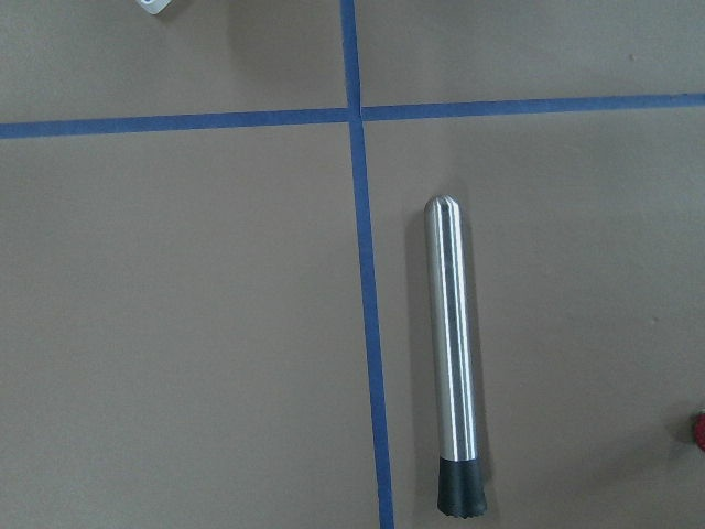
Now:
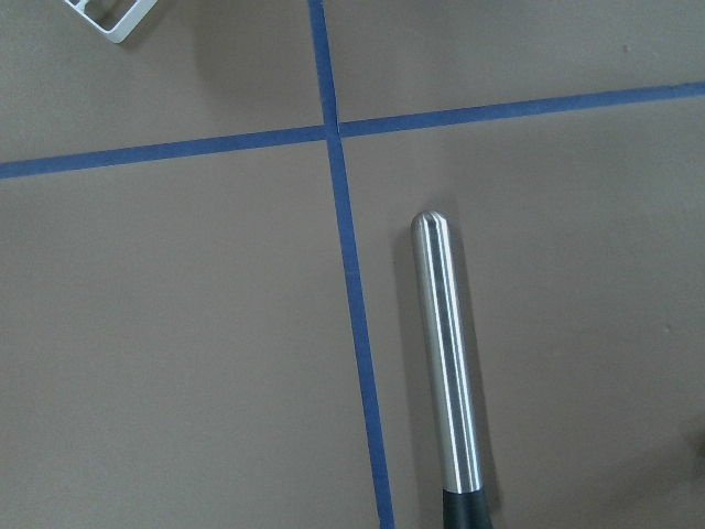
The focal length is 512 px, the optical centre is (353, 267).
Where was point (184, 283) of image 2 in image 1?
[205, 250]
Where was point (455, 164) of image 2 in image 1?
[468, 154]
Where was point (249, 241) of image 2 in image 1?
[270, 214]
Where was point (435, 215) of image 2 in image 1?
[449, 200]
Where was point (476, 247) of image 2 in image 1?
[483, 233]
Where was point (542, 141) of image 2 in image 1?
[550, 138]
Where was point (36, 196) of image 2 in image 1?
[66, 156]
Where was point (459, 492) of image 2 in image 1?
[456, 459]
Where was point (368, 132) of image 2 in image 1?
[388, 118]
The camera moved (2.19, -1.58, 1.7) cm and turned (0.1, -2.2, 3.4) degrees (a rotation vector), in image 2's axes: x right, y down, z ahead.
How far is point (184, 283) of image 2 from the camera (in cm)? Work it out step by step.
Match in image 1: (205, 250)
Lens distortion: small
With the camera's turn undone = (205, 250) rotated by (-0.1, 2.2, -3.4) degrees = (225, 259)
Shift in x = 225 - 184 = 41 px
Pixels from centre = 225 - 353 = -128 px
Depth = (focal length * move right - pixels from centre * move ahead) / shift = (512 * 2.19 - (-128) * 1.7) / 41 = (1121.28 - (-217.6)) / 41 = 1338.88 / 41 = 32.7 cm
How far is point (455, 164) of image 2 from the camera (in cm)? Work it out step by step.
Match in image 1: (468, 154)
Lens distortion: small
With the camera's turn undone = (468, 154) rotated by (-0.1, 2.2, -3.4) degrees = (482, 147)
Shift in x = 482 - 455 = 27 px
Pixels from centre = 482 - 353 = 129 px
Depth = (focal length * move right - pixels from centre * move ahead) / shift = (512 * 2.19 - 129 * 1.7) / 27 = (1121.28 - 219.3) / 27 = 901.98 / 27 = 33.4 cm
